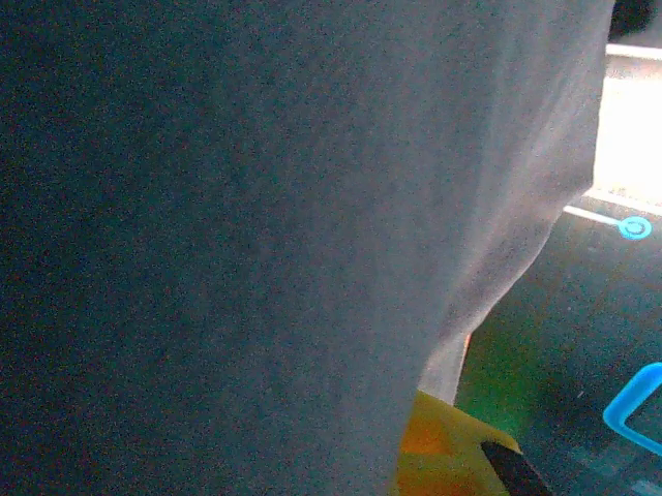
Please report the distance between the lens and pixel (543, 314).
About 0.369m
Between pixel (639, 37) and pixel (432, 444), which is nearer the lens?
Pixel (432, 444)
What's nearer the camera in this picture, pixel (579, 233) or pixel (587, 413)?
Pixel (579, 233)
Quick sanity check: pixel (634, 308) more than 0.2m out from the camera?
Yes
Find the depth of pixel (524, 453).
About 0.530m
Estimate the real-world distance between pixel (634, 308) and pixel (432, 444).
About 0.329m
